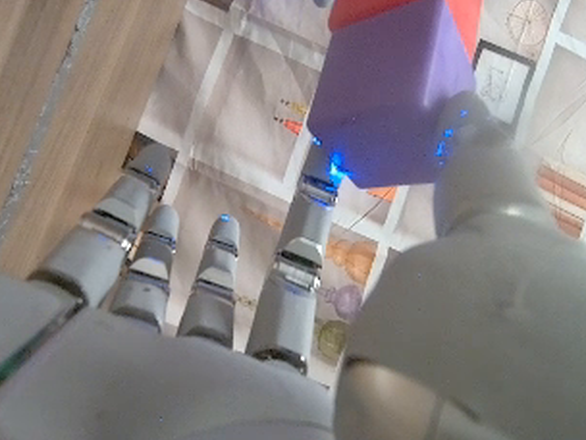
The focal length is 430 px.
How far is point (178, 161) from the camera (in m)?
0.58
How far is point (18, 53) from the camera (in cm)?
26.0
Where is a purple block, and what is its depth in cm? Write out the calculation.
Position in the image: (396, 72)
Edge pixels: (311, 133), (473, 72)
Apparent size = √((473 − 311)² + (133 − 72)²) = 173 px
True size ≈ 5.3 cm
Distance = focal length × true size ÷ apparent size = 430 × 5.3 ÷ 173 = 13.2 cm
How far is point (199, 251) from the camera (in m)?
0.59
